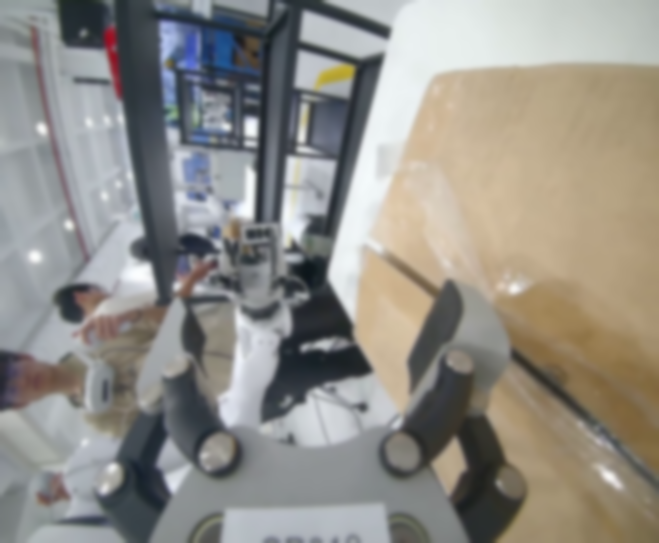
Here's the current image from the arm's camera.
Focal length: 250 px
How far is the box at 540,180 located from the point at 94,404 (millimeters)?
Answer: 1045 mm
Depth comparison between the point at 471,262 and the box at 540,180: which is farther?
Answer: the point at 471,262
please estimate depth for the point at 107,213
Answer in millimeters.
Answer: 4792 mm
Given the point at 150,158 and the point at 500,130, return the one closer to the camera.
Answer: the point at 500,130
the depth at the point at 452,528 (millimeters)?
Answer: 48 mm
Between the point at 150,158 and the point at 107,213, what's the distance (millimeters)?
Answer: 5706 mm
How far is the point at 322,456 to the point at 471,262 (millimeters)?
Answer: 126 mm
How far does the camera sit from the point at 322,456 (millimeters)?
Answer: 63 mm
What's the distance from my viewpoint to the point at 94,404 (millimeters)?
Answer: 702 mm
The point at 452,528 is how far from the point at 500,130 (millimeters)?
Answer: 161 mm
